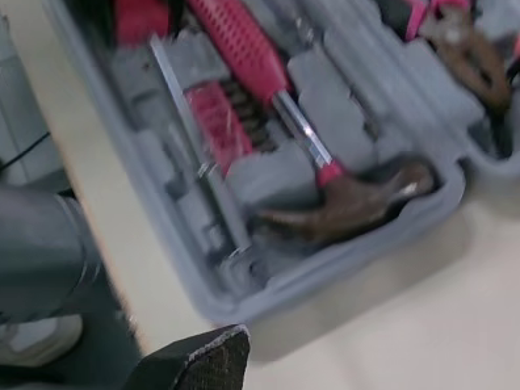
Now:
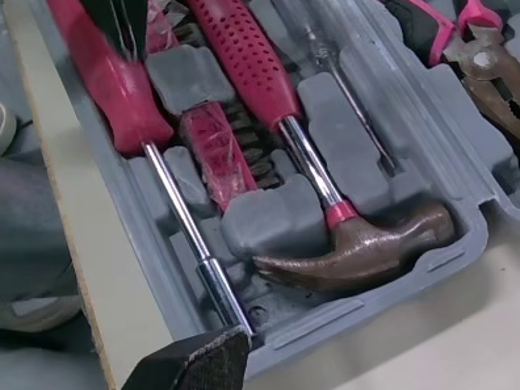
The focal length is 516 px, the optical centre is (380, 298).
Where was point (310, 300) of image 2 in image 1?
[306, 249]
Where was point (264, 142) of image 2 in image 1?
[259, 115]
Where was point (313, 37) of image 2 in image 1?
[299, 22]
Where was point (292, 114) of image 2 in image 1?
[283, 89]
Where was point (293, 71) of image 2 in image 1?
[283, 53]
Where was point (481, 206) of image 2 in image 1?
[457, 162]
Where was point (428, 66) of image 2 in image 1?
[405, 42]
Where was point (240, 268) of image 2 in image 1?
[242, 224]
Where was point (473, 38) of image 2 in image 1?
[444, 17]
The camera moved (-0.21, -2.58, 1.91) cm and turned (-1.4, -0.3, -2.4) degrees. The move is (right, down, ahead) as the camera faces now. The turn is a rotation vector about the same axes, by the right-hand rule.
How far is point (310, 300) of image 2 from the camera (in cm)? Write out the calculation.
Match in image 1: (306, 249)
Lens distortion: small
Corrected for the turn = (306, 249) rotated by (1.4, 0.3, 2.4) degrees = (311, 233)
Parallax in y = 233 - 300 = -67 px
Pixels from centre = 233 - 298 = -65 px
Depth = (focal length · move down - pixels from centre · move ahead) / parallax = (516 · (-2.58) - (-65) · 1.91) / (-67) = (-1331.28 - (-124.15)) / (-67) = -1207.13 / (-67) = 18.0 cm
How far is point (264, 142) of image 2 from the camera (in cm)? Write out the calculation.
Match in image 1: (259, 115)
Lens distortion: small
Corrected for the turn = (259, 115) rotated by (1.4, 0.3, 2.4) degrees = (269, 96)
Parallax in y = 96 - 142 = -46 px
Pixels from centre = 96 - 298 = -202 px
Depth = (focal length · move down - pixels from centre · move ahead) / parallax = (516 · (-2.58) - (-202) · 1.91) / (-46) = (-1331.28 - (-385.82)) / (-46) = -945.46 / (-46) = 20.6 cm
